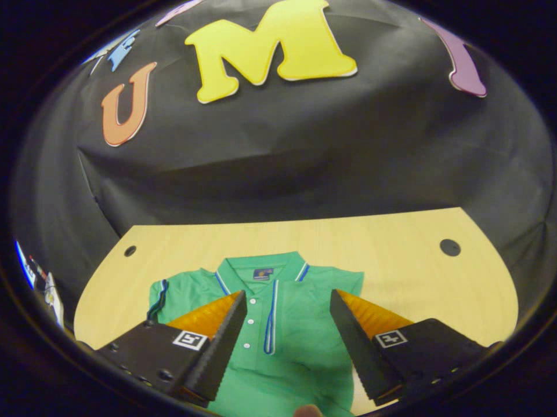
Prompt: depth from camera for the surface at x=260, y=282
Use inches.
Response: 11.5 inches

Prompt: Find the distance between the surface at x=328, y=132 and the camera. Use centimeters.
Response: 33.0 centimeters

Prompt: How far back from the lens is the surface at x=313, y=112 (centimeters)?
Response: 30.9 centimeters

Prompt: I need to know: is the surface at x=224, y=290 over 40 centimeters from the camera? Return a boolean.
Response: False

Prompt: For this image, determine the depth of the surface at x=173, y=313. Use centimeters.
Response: 24.0 centimeters

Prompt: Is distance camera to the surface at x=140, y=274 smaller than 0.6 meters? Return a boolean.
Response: True

